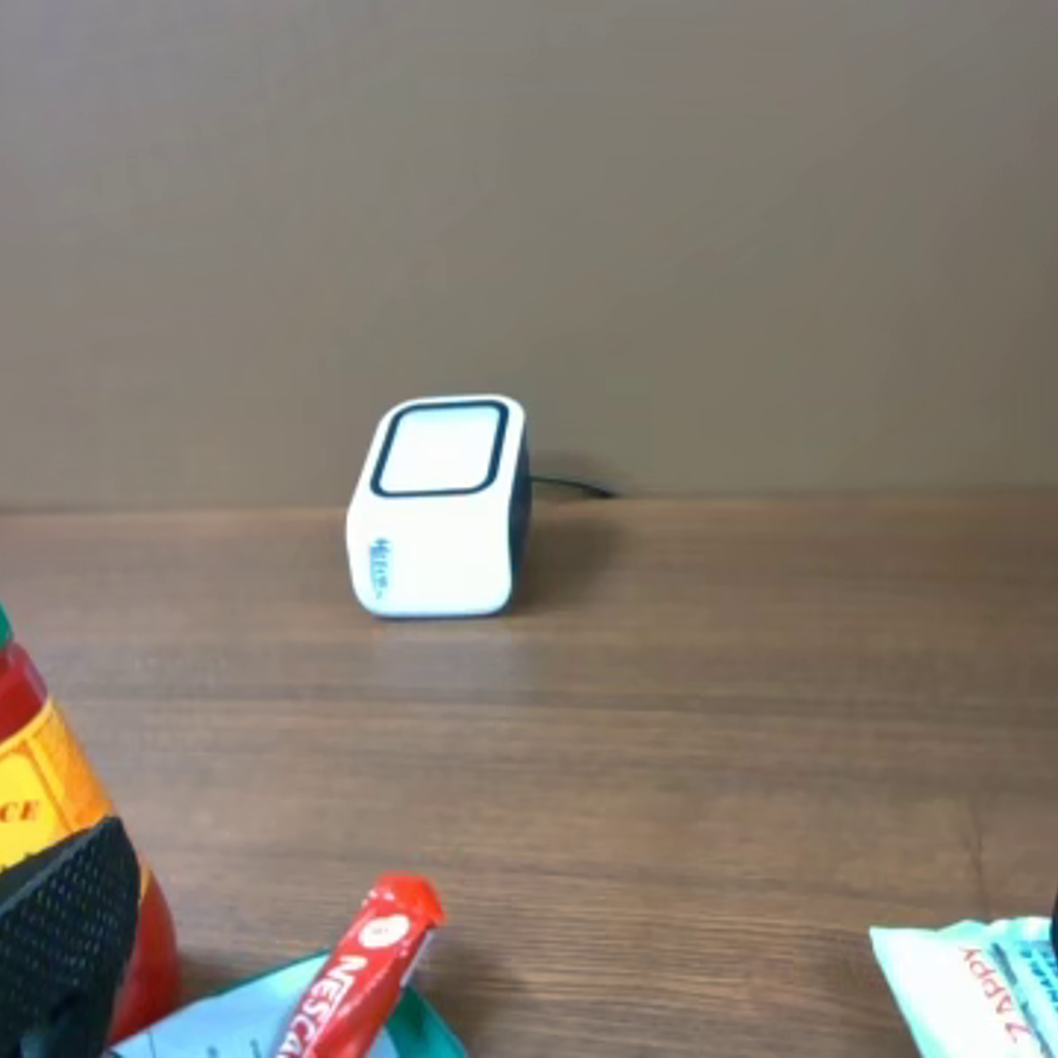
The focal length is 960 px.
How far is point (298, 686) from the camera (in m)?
0.48
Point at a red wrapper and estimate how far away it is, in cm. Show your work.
Location: (354, 994)
Edge pixels: (330, 955), (398, 997)
Size in the image = sqrt((398 - 330)^2 + (997 - 955)^2) = 80 px
Physical size ≈ 2.4 cm
Distance = focal length * physical size / size in the image = 960 * 2.4 / 80 = 28.8 cm
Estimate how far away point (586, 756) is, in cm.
40.6
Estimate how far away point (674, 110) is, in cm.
53.4
